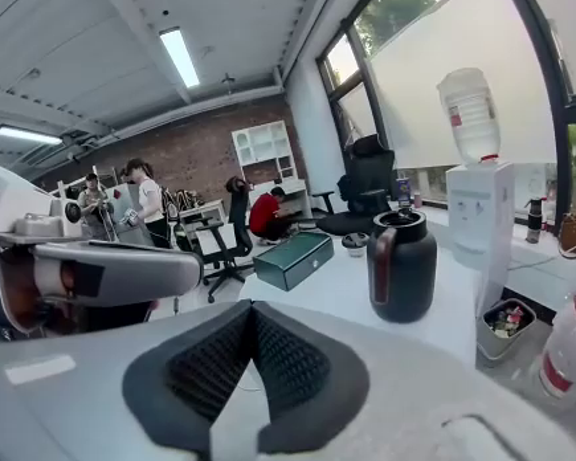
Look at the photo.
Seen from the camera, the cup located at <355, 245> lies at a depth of 2 ft.
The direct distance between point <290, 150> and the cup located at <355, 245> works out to 11 ft.
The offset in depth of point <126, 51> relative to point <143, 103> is -4 ft.
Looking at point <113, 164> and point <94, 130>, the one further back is point <113, 164>.
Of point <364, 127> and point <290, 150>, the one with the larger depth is point <290, 150>.
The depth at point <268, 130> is 11 ft.
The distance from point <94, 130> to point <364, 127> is 15 ft.
